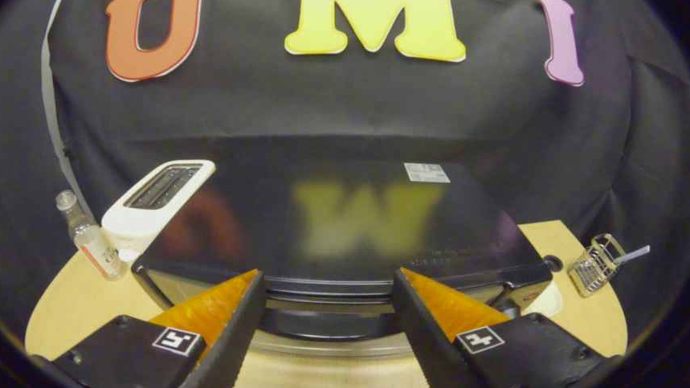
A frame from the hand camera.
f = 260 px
Operator: Give me the depth of the black toaster oven at 340,220. Use inches.
Robot: The black toaster oven at 340,220 lies at roughly 8.3 inches from the camera.
Operator: Give me the depth of the surface at 497,135. Use inches.
Robot: The surface at 497,135 lies at roughly 18.8 inches from the camera.
Operator: Give me the depth of the surface at 533,268. Use inches.
Robot: The surface at 533,268 lies at roughly 5.9 inches from the camera.
Operator: Give me the depth of the white slot toaster at 157,203. Use inches.
Robot: The white slot toaster at 157,203 lies at roughly 10.7 inches from the camera.
Operator: Give me the depth of the surface at 423,74. Use inches.
Robot: The surface at 423,74 lies at roughly 16.5 inches from the camera.
Operator: Give me the depth of the surface at 270,257. Use inches.
Robot: The surface at 270,257 lies at roughly 6.6 inches from the camera.
Operator: Which is nearer to us in this shot, the surface at 221,11 or the surface at 420,299?
Robot: Of the surface at 221,11 and the surface at 420,299, nearest the camera position is the surface at 420,299.
Operator: Find the distance between the black toaster oven at 340,220 and the white slot toaster at 157,203. Use inches.
Robot: The straight-line distance between the black toaster oven at 340,220 and the white slot toaster at 157,203 is 9.6 inches.
